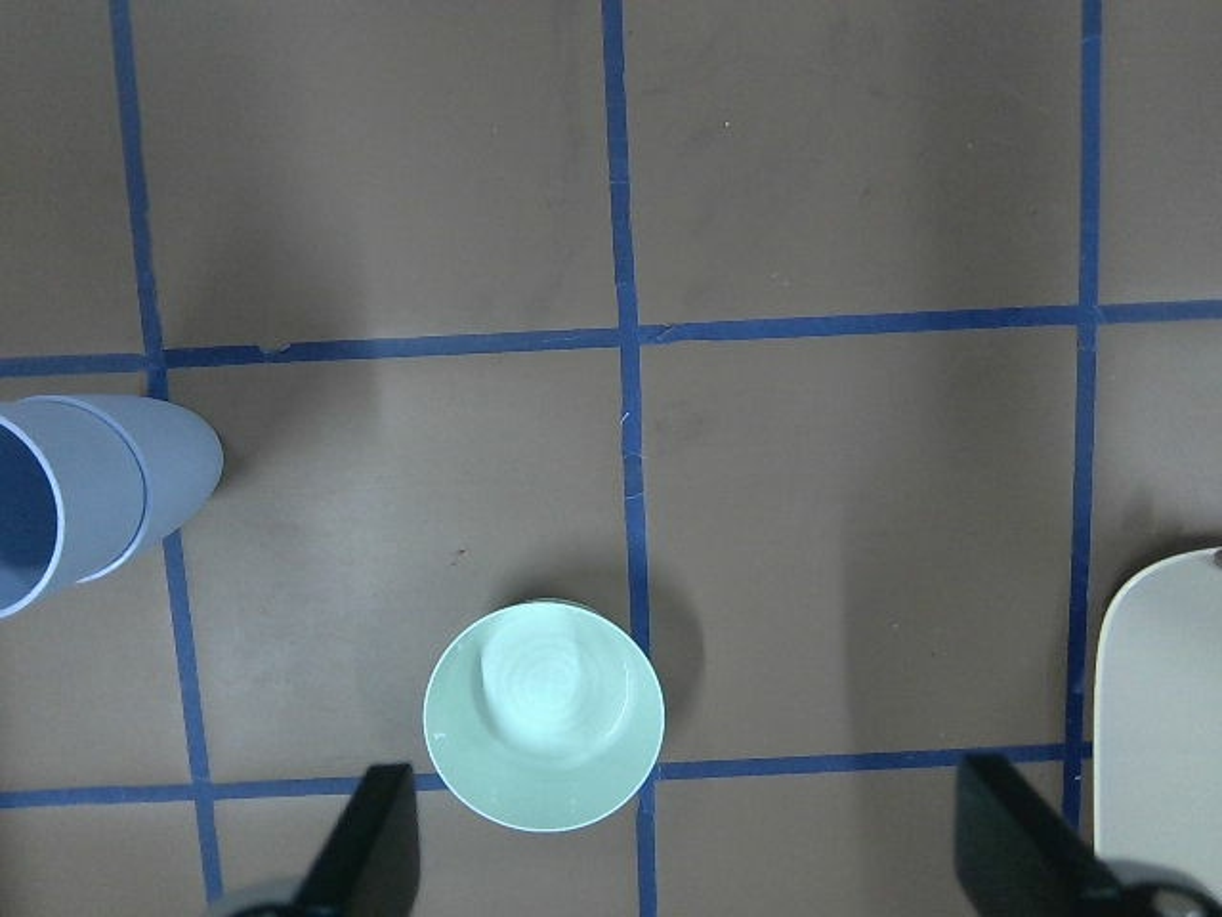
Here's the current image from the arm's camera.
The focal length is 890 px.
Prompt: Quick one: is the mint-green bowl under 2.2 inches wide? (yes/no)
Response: No

